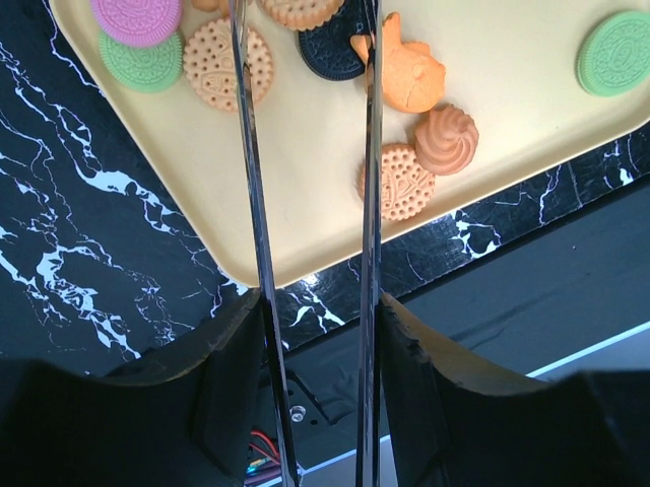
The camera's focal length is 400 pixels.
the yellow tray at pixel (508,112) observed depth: 24.5 centimetres.
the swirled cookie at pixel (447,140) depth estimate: 23.0 centimetres.
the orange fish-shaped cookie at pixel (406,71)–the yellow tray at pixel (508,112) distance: 7.8 centimetres.
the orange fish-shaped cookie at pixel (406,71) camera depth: 21.2 centimetres.
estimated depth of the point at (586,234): 28.6 centimetres.
